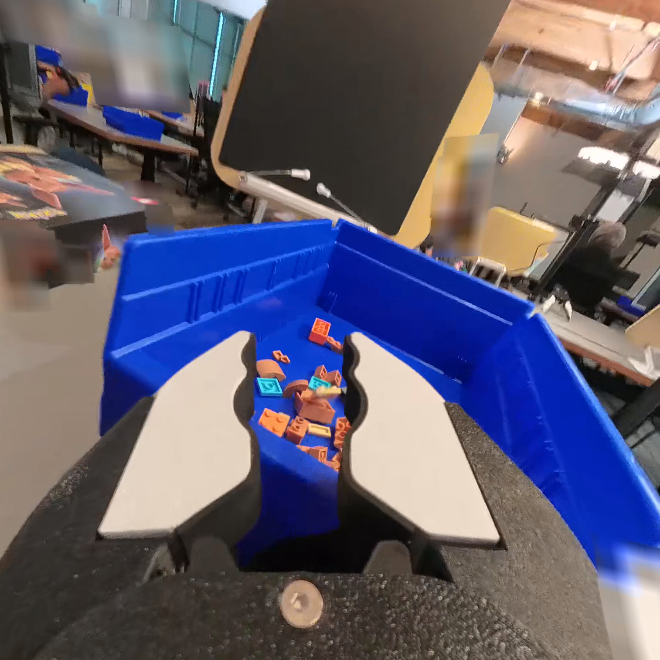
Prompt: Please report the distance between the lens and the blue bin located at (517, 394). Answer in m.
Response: 0.249

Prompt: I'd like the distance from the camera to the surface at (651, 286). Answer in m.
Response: 2.644

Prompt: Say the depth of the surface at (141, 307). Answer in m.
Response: 0.159

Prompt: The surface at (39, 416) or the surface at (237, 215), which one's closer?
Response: surface at (39, 416)

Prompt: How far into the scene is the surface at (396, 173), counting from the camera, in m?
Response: 0.488

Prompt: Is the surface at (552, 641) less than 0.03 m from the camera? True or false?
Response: false

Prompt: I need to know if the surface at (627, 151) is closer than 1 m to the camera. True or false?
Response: false

